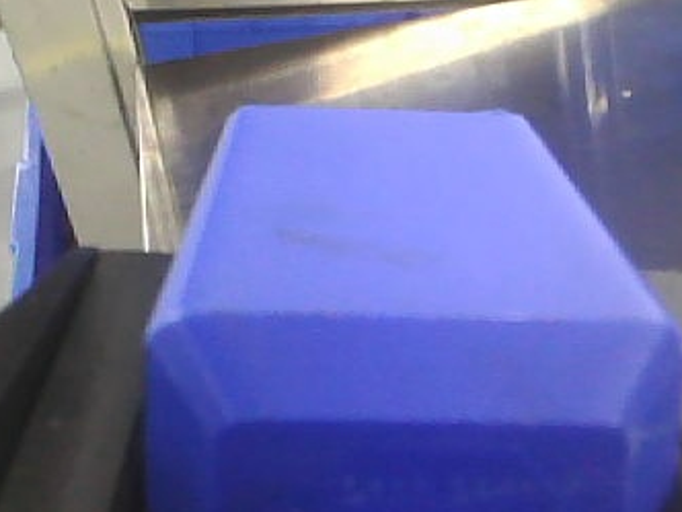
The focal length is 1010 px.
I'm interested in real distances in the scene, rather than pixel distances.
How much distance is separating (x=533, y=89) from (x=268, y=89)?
5.67 inches

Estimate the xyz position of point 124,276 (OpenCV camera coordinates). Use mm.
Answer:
(-23, 2, 110)

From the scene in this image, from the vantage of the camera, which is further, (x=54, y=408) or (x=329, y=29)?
(x=329, y=29)

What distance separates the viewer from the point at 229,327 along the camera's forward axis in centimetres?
7.5

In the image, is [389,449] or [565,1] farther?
[565,1]

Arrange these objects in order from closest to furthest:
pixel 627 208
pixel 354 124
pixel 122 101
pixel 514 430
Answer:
pixel 514 430
pixel 354 124
pixel 627 208
pixel 122 101

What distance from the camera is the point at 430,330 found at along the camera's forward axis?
76 mm

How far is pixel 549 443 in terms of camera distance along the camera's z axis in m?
0.076

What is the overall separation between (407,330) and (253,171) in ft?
0.118

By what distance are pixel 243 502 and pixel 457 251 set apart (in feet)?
0.095

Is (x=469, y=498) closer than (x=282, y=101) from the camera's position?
Yes

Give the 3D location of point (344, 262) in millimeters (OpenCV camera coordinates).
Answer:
(0, 0, 88)

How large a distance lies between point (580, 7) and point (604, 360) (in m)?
0.554

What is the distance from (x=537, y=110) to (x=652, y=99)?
6.1cm

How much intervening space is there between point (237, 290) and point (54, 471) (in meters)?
0.021

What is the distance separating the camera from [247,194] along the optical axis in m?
0.100

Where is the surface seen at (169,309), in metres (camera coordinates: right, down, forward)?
(-0.012, 0.004, 0.075)

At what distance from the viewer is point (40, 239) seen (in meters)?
0.854

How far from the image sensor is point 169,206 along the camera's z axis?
488mm

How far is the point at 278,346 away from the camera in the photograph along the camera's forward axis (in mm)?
75

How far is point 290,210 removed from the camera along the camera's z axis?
0.323 ft

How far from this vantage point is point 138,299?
0.342ft

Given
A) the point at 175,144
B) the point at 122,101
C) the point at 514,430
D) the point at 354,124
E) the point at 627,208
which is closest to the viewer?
the point at 514,430
